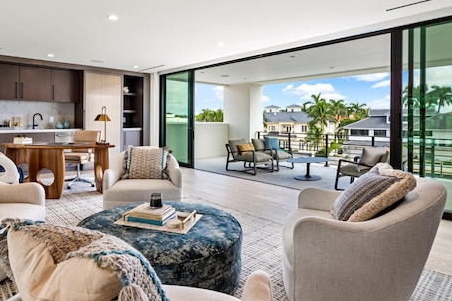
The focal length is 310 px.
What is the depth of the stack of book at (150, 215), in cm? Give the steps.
Edges: (125, 212), (173, 216)
Actual size ≈ 32.1 cm
Size in pixels = √((173 − 125)² + (216 − 212)²) = 48 px
Distance = focal length × actual size ÷ size in pixels = 310 × 32.1 ÷ 48 = 207.3 cm
